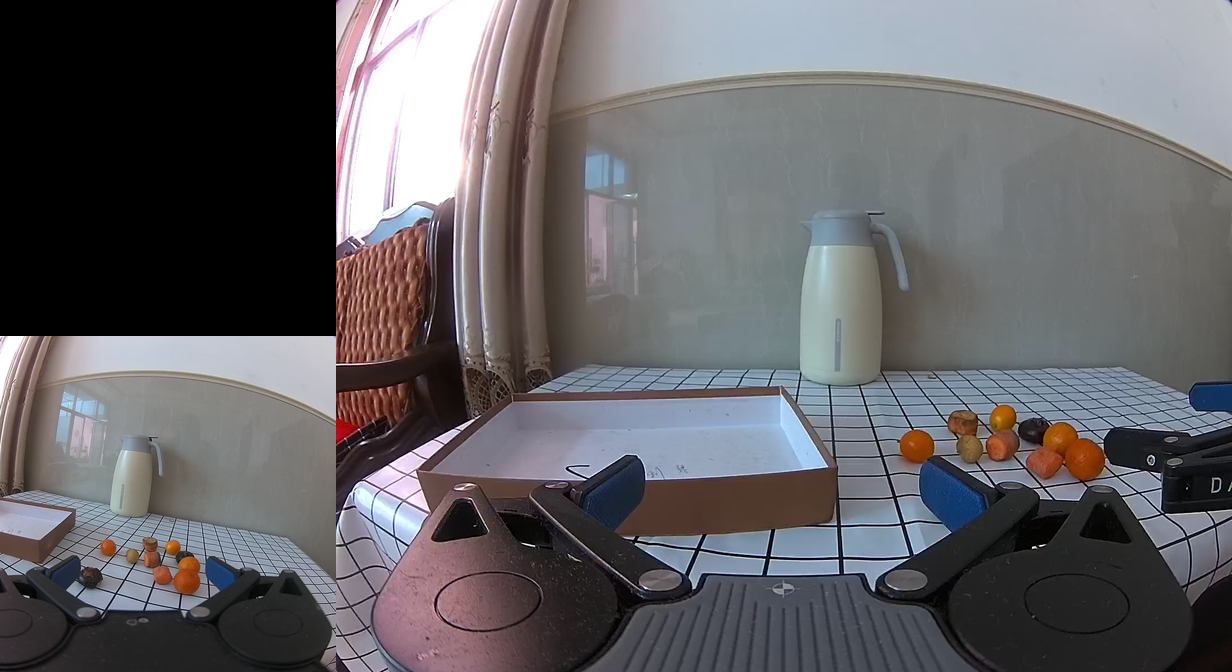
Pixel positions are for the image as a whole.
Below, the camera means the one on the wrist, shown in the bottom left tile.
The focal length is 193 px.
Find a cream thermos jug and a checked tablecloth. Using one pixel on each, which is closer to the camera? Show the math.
Cream thermos jug: at (130, 480), depth ~ 61.8 cm
Checked tablecloth: at (226, 543), depth ~ 53.0 cm
Comparison: 53.0 < 61.8
Closer to the camera: checked tablecloth
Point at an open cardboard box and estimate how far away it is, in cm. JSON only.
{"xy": [45, 543], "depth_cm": 31.6}
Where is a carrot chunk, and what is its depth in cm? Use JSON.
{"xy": [162, 575], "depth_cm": 30.2}
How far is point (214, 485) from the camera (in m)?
0.676
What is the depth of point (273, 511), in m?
0.636
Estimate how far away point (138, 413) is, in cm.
68.6
